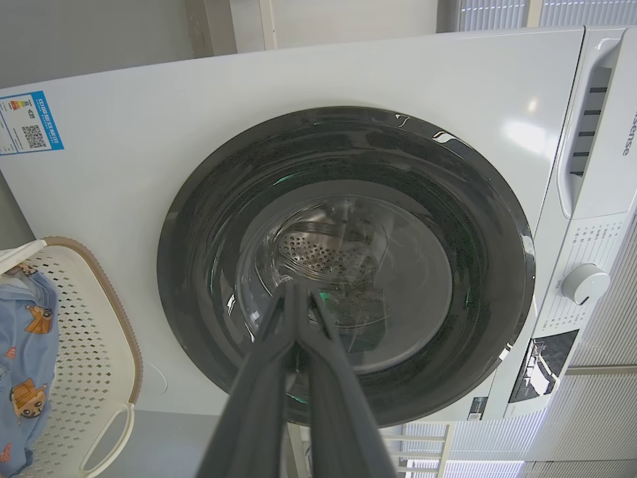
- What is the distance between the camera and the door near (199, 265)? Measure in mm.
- Close to 396 millimeters.
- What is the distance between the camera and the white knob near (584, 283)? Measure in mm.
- Close to 389 millimeters.
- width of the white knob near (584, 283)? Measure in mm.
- roughly 48 millimeters
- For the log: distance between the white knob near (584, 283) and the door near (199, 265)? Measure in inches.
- About 18.3 inches apart.
